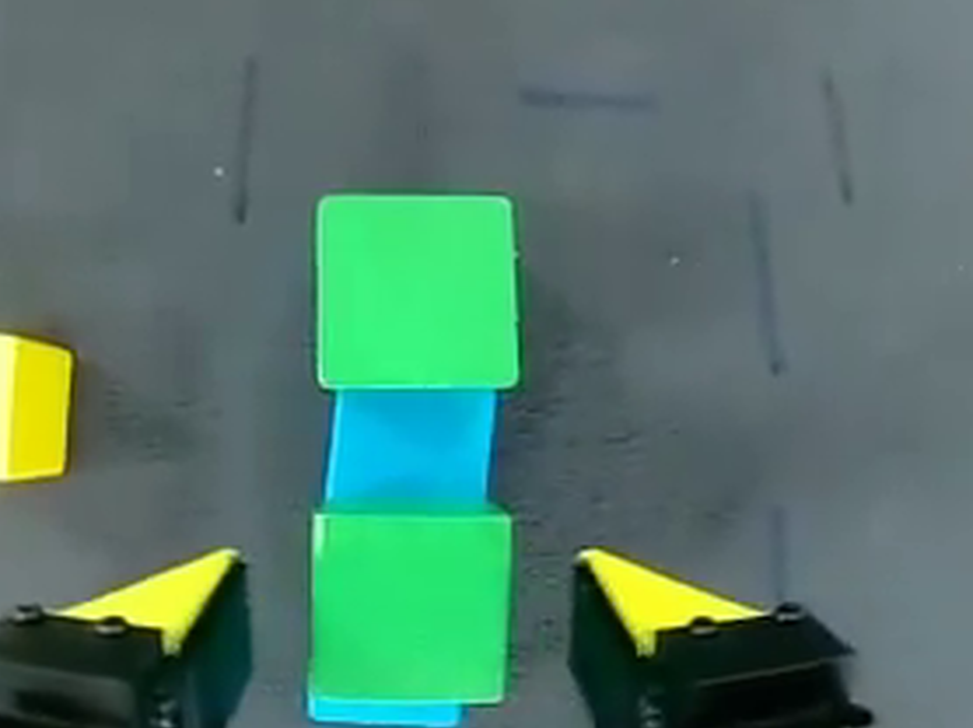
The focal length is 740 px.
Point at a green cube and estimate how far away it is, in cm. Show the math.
Pixel: (418, 267)
Edges: (320, 292), (516, 292)
Size in the image = 516 - 320 = 196 px
Physical size ~ 3.0 cm
Distance from the camera = focal length * physical size / size in the image = 740 * 3.0 / 196 = 11.3 cm
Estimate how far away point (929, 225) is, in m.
0.182
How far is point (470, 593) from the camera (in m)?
0.104
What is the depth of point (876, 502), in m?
0.167
